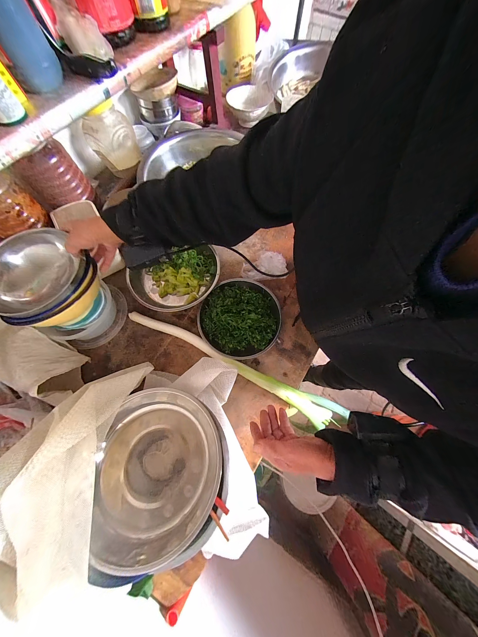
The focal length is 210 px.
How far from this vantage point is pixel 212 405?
448mm

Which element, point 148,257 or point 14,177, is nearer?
point 148,257

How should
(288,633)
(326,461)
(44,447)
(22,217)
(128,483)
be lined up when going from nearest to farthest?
(326,461)
(44,447)
(128,483)
(22,217)
(288,633)

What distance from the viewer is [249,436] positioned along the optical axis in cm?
44.2

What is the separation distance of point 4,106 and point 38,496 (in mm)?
597

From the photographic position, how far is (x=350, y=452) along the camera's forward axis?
28.6 cm

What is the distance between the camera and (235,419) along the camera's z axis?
17.85 inches

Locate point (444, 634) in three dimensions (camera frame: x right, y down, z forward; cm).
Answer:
(44.4, 68.4, 44.8)

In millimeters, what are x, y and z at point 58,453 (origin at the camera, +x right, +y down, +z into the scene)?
(-270, 201, 310)

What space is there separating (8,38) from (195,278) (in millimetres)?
470

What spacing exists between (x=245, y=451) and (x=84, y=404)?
31.9 cm

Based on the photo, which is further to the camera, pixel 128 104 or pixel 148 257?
pixel 128 104

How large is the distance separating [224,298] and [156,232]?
0.758 ft

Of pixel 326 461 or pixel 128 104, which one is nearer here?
pixel 326 461

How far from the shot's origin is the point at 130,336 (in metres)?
0.503

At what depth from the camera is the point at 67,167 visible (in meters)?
0.513

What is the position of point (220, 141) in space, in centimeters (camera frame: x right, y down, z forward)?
(-5.7, -54.5, 63.7)

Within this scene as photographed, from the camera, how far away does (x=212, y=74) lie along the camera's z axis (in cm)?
62.3

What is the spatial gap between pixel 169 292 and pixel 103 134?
0.484 metres

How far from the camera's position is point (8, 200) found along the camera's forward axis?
47.9 cm

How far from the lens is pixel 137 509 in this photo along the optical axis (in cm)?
32.4

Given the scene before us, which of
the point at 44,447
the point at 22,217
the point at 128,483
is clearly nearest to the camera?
the point at 44,447

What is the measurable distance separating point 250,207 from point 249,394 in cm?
37.4
